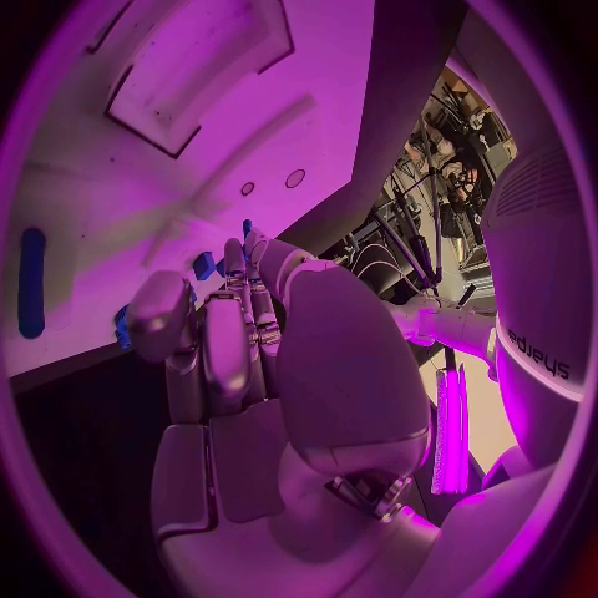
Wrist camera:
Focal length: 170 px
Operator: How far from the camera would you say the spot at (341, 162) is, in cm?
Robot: 17.6 centimetres
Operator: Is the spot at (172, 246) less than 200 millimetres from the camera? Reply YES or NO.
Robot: YES
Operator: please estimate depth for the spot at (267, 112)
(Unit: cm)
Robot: 7.9 centimetres
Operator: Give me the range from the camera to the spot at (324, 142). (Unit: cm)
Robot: 12.9 centimetres
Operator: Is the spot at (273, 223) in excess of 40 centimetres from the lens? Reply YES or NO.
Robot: NO
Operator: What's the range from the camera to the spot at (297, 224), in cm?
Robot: 27.2 centimetres
